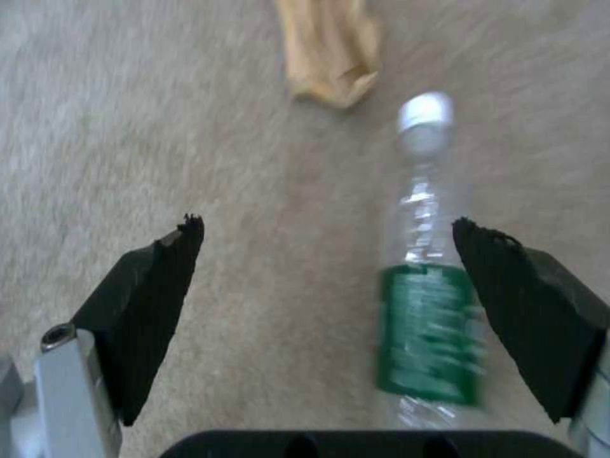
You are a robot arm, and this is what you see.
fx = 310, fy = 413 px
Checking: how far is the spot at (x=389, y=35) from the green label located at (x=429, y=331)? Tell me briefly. About 180 mm apart.
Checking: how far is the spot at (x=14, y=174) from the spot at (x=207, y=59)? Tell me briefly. About 232 mm apart.
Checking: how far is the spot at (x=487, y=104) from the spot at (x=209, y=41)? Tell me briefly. About 240 mm apart.
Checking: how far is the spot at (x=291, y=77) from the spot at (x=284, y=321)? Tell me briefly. About 150 mm apart.
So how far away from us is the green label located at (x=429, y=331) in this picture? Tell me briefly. Somewhere near 157 mm.
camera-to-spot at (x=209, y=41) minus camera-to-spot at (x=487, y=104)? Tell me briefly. Estimated 65 mm.
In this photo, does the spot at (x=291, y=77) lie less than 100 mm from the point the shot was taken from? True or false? false
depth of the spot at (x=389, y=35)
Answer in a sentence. I'd estimate 248 mm.
